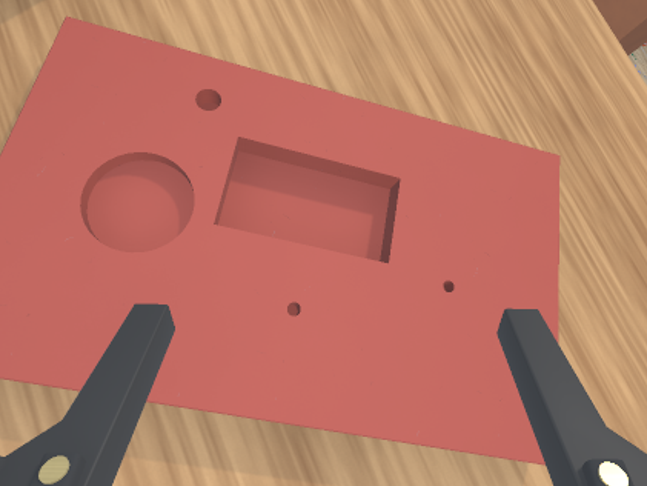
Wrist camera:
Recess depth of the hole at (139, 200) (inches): 0.3
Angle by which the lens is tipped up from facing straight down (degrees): 17
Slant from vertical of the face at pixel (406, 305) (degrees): 90
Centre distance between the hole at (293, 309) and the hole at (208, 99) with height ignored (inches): 3.4
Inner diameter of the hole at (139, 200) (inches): 1.5
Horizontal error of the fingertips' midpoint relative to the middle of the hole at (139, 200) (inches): 3.0
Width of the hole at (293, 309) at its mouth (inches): 0.2
